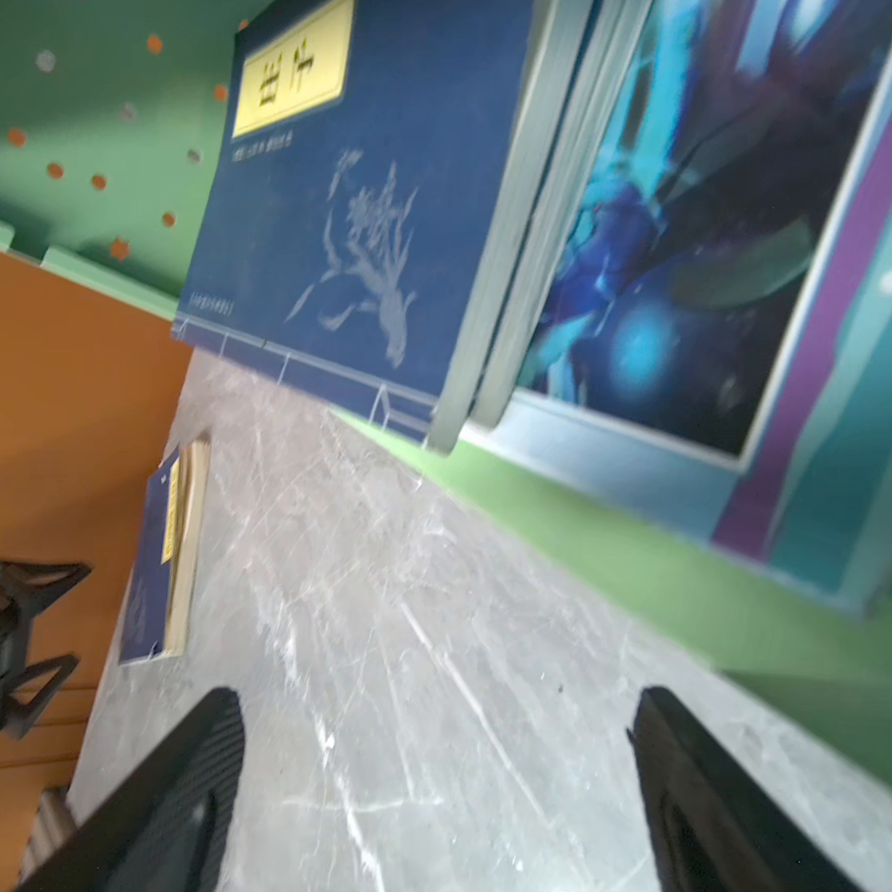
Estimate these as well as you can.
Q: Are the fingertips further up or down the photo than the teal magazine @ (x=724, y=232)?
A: down
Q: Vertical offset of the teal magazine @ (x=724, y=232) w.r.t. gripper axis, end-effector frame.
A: up by 6.9 centimetres
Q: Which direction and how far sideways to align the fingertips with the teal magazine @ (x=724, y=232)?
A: right by 5.7 centimetres
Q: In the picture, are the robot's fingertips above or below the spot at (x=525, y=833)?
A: above
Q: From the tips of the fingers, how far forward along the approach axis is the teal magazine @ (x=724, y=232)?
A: about 4.5 centimetres
